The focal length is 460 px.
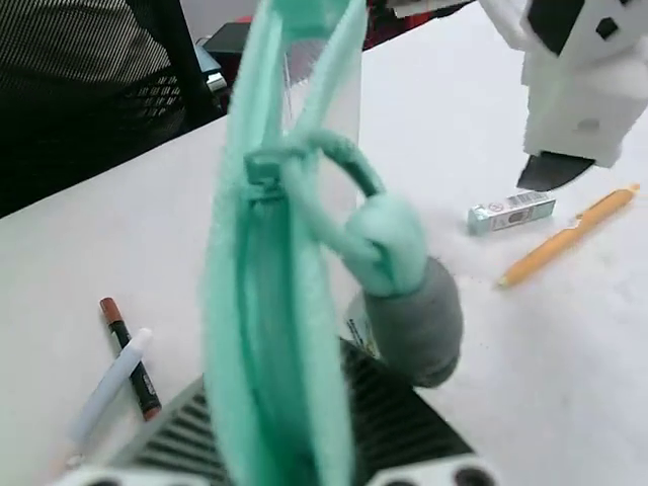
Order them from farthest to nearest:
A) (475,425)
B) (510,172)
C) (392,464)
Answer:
(510,172) → (475,425) → (392,464)

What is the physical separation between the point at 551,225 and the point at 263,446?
28.1cm

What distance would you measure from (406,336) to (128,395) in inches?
8.35

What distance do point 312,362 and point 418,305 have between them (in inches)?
1.36

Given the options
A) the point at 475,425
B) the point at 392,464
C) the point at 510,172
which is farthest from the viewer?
the point at 510,172

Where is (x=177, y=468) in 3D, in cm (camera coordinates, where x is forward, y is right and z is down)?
(11.4, -3.4, 5.7)

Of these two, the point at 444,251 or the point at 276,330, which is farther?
the point at 444,251

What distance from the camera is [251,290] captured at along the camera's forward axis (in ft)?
0.395

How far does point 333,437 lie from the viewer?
0.367ft

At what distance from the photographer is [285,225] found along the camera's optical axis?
121mm

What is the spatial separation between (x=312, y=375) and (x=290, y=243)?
34 millimetres

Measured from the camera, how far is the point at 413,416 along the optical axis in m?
0.125

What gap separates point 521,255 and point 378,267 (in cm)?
22.9

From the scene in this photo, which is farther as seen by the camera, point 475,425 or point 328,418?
point 475,425

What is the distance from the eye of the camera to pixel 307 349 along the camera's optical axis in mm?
115

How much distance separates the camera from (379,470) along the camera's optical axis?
0.358 ft

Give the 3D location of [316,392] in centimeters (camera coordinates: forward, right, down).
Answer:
(11.3, 0.0, 3.8)

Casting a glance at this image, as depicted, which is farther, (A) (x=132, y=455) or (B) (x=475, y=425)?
(B) (x=475, y=425)

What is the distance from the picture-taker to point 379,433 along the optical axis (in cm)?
12.0

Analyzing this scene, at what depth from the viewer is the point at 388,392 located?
13.4 cm

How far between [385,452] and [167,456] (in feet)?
0.179

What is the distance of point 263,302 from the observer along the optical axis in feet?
0.393

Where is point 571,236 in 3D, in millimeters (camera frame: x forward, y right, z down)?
(316, 176, -1)
